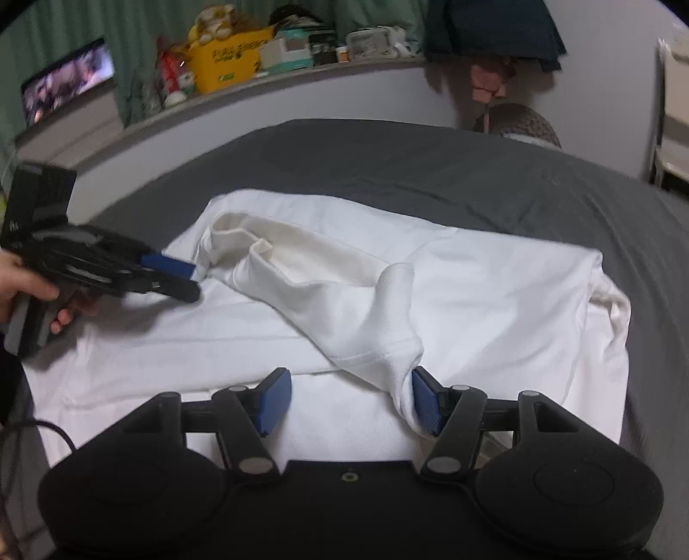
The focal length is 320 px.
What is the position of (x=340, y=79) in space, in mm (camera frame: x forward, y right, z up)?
(980, -39, 822)

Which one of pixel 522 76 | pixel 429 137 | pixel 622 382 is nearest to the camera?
pixel 622 382

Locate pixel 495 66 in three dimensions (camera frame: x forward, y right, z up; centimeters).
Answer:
(108.2, 67.0, 108.9)

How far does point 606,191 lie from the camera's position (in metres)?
0.32

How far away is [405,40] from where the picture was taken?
3.573ft

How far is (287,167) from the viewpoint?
51.1 cm

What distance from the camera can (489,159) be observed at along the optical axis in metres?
0.41

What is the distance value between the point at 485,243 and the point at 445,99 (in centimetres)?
170.3

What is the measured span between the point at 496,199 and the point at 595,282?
0.17 metres

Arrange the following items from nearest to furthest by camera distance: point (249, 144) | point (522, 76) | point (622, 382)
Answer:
point (622, 382) → point (249, 144) → point (522, 76)

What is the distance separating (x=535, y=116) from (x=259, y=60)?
1504 millimetres

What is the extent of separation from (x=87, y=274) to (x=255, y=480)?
214 millimetres

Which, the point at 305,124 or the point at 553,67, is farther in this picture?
the point at 553,67

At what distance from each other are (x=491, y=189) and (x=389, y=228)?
0.16m

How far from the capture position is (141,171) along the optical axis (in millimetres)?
654

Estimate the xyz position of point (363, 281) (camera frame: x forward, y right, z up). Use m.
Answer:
(0.207, 0.008, 0.013)

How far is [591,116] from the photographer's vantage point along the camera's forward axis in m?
1.18

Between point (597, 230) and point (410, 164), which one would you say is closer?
point (597, 230)

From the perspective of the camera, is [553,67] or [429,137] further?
[553,67]

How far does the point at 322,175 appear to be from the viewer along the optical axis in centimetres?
45.2

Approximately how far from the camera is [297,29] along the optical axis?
99.7 cm

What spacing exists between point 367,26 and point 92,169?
4.476 ft

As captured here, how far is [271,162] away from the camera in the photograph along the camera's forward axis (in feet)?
1.82
